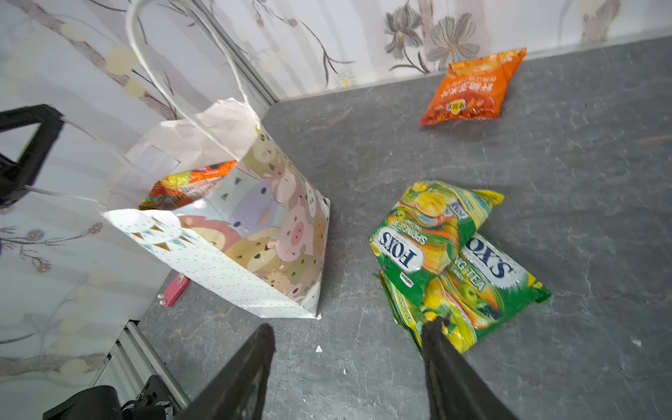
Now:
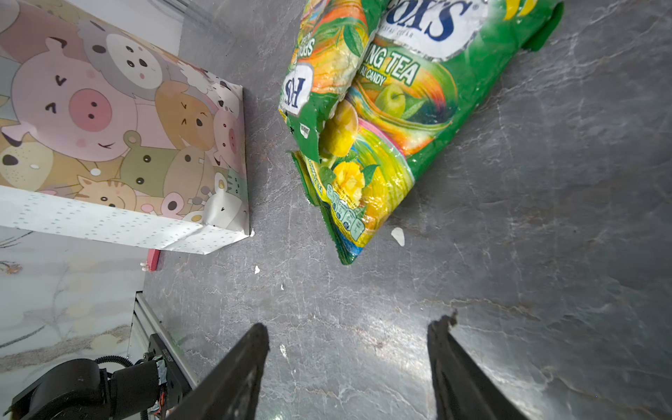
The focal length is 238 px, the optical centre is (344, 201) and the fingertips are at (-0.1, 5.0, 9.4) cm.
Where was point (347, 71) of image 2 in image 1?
[444, 265]
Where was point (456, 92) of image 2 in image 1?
[503, 307]
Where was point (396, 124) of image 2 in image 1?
[471, 308]
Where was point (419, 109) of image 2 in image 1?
[484, 306]
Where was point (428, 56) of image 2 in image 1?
[490, 281]
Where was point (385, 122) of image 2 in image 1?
[464, 304]
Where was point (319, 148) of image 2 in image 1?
[422, 300]
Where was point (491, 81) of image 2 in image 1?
[519, 309]
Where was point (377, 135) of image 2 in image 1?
[458, 308]
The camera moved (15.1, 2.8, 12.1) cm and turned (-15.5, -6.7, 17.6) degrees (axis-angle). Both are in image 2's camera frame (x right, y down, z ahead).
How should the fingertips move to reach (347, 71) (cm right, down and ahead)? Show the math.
Same point in image 1: (444, 265)
Lens distortion: small
With the camera's turn undone = (444, 265) rotated by (15.5, 6.7, -17.6) degrees = (482, 163)
Disparity in x = 482 − 347 = 135 px
Pixels from centre = 482 − 344 = 138 px
Depth = (focal length × move right − pixels from centre × move ahead) / disparity = (238 × 15.1 − 138 × 12.1) / 135 = (3593.8 − 1669.8) / 135 = 1924 / 135 = 14.3 cm
Right of the camera ≈ 0.1 cm
Down from the camera ≈ -7.4 cm
From the fingertips = (right, down, depth) − fingertips = (0.1, -7.4, 14.3) − (-0.1, 5.0, 9.4) = (0.2, -12.4, 4.9) cm
Would the fingertips close on that exact spot? no
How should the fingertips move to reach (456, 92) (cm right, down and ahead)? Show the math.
Same point in image 1: (503, 307)
Lens distortion: small
With the camera's turn undone = (503, 307) rotated by (15.5, 6.7, -17.6) degrees = (553, 186)
Disparity in x = 553 − 456 = 97 px
Pixels from centre = 553 − 344 = 209 px
Depth = (focal length × move right − pixels from centre × move ahead) / disparity = (238 × 15.1 − 209 × 12.1) / 97 = (3593.8 − 2528.9) / 97 = 1064.9 / 97 = 11.0 cm
Right of the camera ≈ 5.1 cm
Down from the camera ≈ -4.7 cm
From the fingertips = (right, down, depth) − fingertips = (5.1, -4.7, 11.0) − (-0.1, 5.0, 9.4) = (5.2, -9.7, 1.6) cm
Would the fingertips close on that exact spot? no
